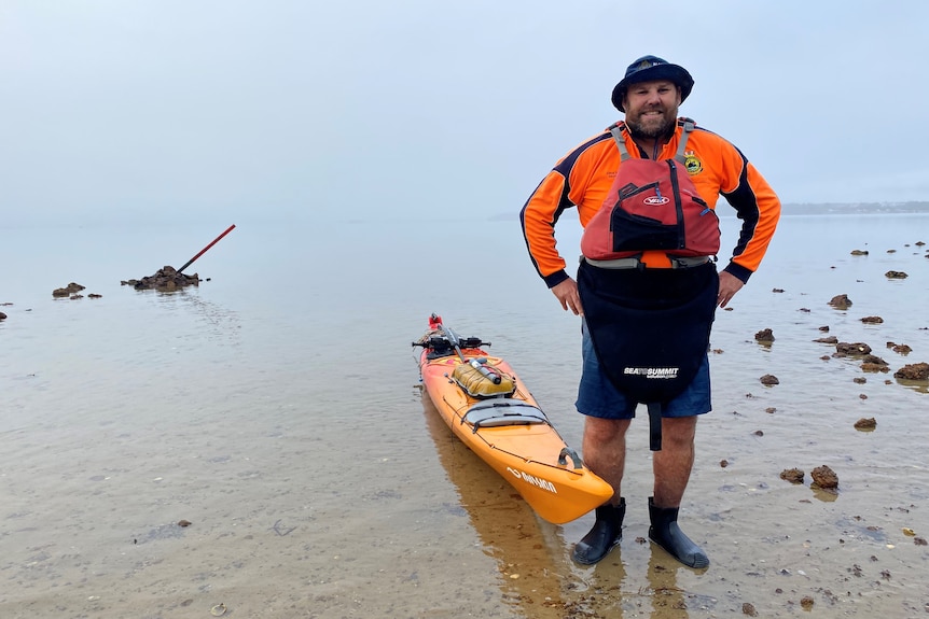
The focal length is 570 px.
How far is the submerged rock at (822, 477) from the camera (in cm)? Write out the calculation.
Edge pixels: (810, 477), (838, 477)
True size ~ 25.8 cm
Size in the image = 838 - 810 = 28 px
Distance = focal length * true size / size in the image = 570 * 25.8 / 28 = 525.2 cm
